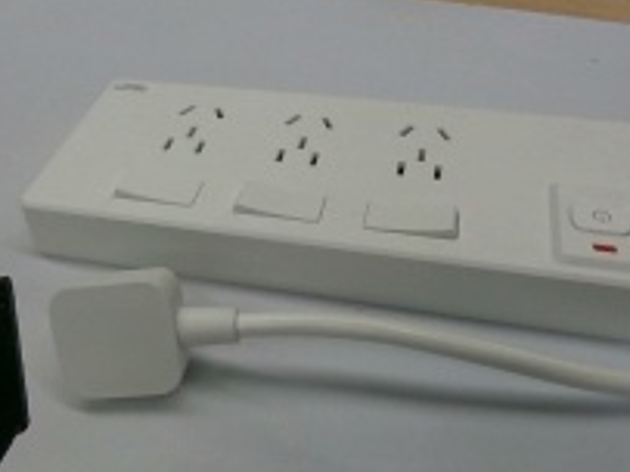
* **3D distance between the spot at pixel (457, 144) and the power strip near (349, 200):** 51 mm
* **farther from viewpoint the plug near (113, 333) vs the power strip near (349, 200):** The power strip
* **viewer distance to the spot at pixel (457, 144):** 251 mm
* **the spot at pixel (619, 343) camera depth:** 214 mm
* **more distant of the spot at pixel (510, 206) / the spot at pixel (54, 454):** The spot at pixel (510, 206)
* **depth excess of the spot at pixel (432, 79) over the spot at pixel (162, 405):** 131 mm
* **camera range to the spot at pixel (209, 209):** 226 mm
